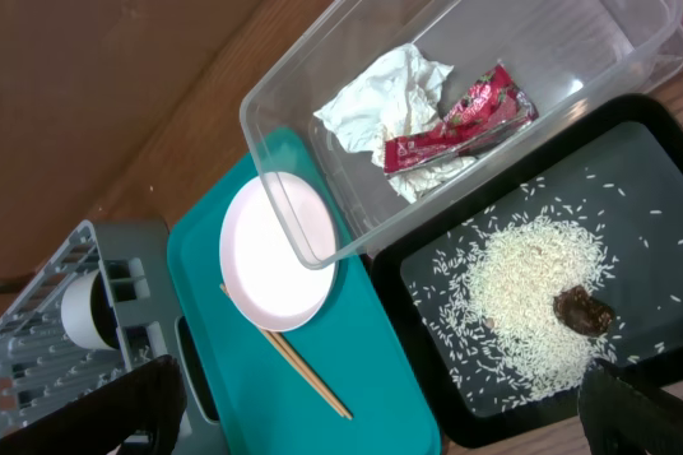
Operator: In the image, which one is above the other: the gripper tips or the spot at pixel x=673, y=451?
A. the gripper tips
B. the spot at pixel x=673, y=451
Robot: A.
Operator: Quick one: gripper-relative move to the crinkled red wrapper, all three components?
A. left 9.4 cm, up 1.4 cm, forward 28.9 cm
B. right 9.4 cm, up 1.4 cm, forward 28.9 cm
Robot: B.
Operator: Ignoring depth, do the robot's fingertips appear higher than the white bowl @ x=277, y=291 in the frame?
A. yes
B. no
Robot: B.
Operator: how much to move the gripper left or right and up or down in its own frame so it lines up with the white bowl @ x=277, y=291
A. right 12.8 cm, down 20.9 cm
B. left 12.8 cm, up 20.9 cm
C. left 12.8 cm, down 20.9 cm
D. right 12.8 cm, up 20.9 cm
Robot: C.
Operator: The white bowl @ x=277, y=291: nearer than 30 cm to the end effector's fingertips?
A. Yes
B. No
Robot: B.
